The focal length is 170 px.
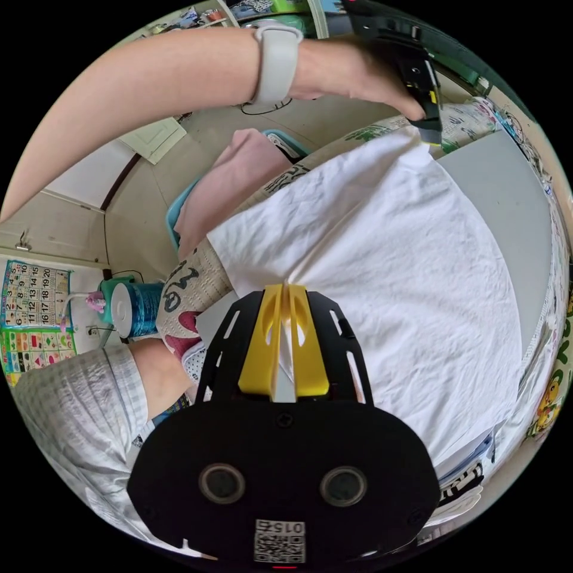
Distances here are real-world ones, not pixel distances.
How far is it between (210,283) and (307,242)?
0.448ft

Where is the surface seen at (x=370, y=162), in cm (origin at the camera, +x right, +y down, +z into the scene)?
(11.4, -17.9, 17.7)

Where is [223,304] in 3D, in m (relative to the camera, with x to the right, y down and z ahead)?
(-0.080, 0.017, 0.198)

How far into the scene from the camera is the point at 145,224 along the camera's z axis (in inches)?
41.87

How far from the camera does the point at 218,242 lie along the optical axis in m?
0.200

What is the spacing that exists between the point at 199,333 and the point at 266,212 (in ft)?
0.590

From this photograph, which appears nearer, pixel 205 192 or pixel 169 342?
pixel 169 342

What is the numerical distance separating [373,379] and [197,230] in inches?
19.27

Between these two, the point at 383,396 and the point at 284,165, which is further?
the point at 284,165

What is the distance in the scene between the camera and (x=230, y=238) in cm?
20.0

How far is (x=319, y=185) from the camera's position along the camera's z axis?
0.189 meters

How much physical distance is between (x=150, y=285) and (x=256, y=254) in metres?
0.906

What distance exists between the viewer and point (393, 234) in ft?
0.532

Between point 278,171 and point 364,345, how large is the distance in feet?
1.296

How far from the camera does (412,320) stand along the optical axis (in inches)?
6.28

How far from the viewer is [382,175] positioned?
0.172 m

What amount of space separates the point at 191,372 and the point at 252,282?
16.4 cm

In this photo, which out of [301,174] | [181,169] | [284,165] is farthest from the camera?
[181,169]

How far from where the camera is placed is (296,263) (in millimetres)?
180

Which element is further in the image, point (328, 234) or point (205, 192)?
point (205, 192)

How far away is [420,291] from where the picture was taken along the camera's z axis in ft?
0.518

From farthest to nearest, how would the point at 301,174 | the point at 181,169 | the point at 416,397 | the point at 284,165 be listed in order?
the point at 181,169 → the point at 284,165 → the point at 301,174 → the point at 416,397

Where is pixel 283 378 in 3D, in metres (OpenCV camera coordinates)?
(-0.006, 0.101, 0.180)
